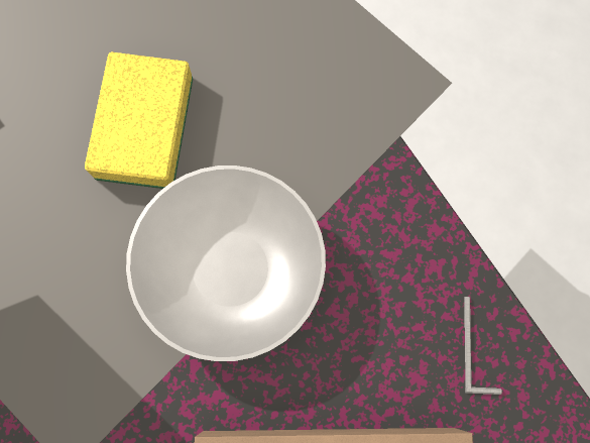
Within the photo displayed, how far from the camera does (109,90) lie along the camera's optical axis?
0.52 meters

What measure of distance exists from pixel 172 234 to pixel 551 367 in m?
0.32

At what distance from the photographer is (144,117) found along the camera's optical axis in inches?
20.34

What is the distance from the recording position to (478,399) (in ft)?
1.64

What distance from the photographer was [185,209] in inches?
20.05

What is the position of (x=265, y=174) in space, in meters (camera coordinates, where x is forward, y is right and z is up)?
(0.493, -0.023, 0.037)

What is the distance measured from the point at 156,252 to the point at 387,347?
198mm

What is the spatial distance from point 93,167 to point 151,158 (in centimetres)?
4.6

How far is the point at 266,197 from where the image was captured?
0.51 meters

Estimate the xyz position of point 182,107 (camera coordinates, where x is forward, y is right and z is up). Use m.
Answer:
(0.525, -0.093, 0.094)

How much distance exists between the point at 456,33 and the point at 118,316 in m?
1.07

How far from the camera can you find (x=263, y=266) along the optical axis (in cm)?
51.5

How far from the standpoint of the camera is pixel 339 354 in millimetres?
504

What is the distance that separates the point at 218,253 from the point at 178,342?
8.4cm

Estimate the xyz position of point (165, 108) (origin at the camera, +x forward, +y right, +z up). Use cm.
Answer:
(51.9, -10.5, 9.2)

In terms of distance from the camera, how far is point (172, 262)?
51.0cm

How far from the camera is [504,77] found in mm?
1325
